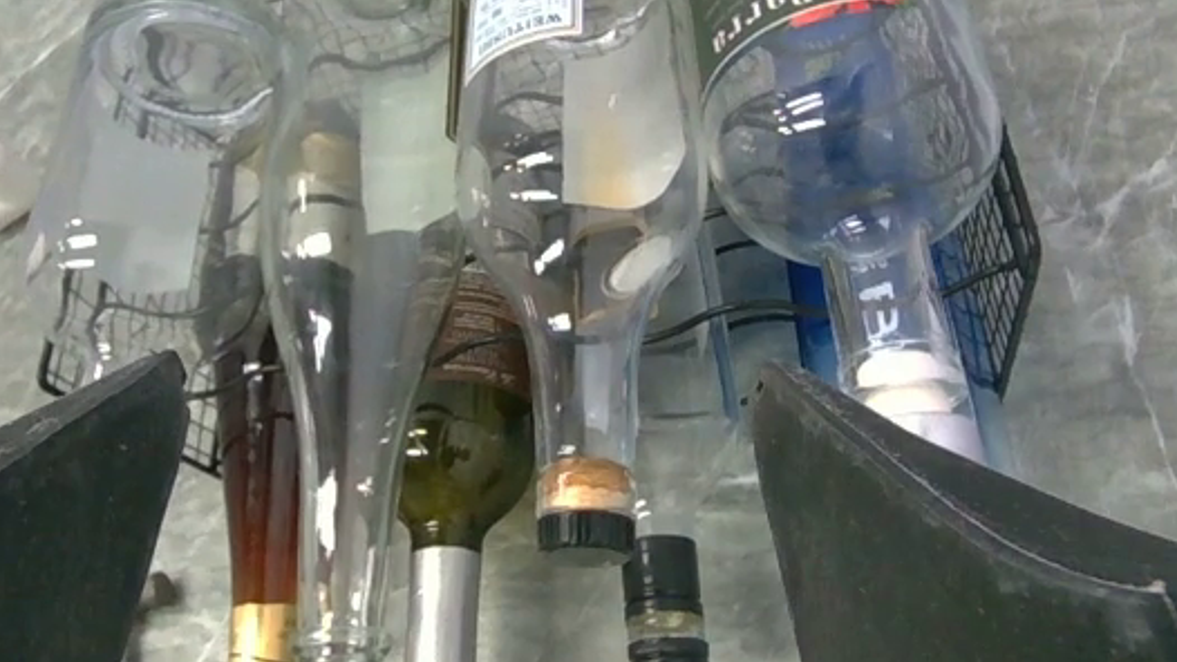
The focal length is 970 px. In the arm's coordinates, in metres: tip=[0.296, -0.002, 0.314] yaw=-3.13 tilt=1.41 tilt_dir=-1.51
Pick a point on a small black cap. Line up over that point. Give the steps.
Small black cap: at (665, 596)
Spot straight below the gripper: (688, 633)
Error right in the image: about -0.007 m
Error up in the image: about 0.013 m
Image right, in the arm's axes = (cos(yaw), sin(yaw)) = (cos(-3.13), sin(-3.13)) = (-1.000, -0.012)
Image up, in the arm's axes = (-sin(yaw), cos(yaw)) = (0.012, -1.000)
Move = error right * image right + error up * image up = -0.007 * (-1.000, -0.012) + 0.013 * (0.012, -1.000) = (0.007, -0.013) m
Goal = tip + move = (0.296, -0.002) + (0.007, -0.013) = (0.303, -0.015) m
Length of the move = sqrt(0.007^2 + (-0.013)^2) = 0.015 m
Lined up to begin with (within 0.02 m)? 0.015 < 0.02, so yes
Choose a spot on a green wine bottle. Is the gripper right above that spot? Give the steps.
Green wine bottle: at (453, 473)
Spot straight below the gripper: (688, 633)
Error right in the image: about -0.091 m
Error up in the image: about 0.067 m
Image right, in the arm's axes = (cos(yaw), sin(yaw)) = (cos(-3.13), sin(-3.13)) = (-1.000, -0.012)
Image up, in the arm's axes = (-sin(yaw), cos(yaw)) = (0.012, -1.000)
Move = error right * image right + error up * image up = -0.091 * (-1.000, -0.012) + 0.067 * (0.012, -1.000) = (0.092, -0.066) m
Goal = tip + move = (0.296, -0.002) + (0.092, -0.066) = (0.388, -0.068) m
Length of the move = sqrt(0.092^2 + (-0.066)^2) = 0.113 m
Lined up (within 0.02 m)? 0.113 >= 0.02, so no
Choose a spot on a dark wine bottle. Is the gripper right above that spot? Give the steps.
Dark wine bottle: at (256, 573)
Spot straight below the gripper: (688, 633)
Error right in the image: about -0.187 m
Error up in the image: about 0.035 m
Image right, in the arm's axes = (cos(yaw), sin(yaw)) = (cos(-3.13), sin(-3.13)) = (-1.000, -0.012)
Image up, in the arm's axes = (-sin(yaw), cos(yaw)) = (0.012, -1.000)
Move = error right * image right + error up * image up = -0.187 * (-1.000, -0.012) + 0.035 * (0.012, -1.000) = (0.187, -0.033) m
Goal = tip + move = (0.296, -0.002) + (0.187, -0.033) = (0.483, -0.035) m
Length of the move = sqrt(0.187^2 + (-0.033)^2) = 0.190 m
Lined up (within 0.02 m)? 0.190 >= 0.02, so no
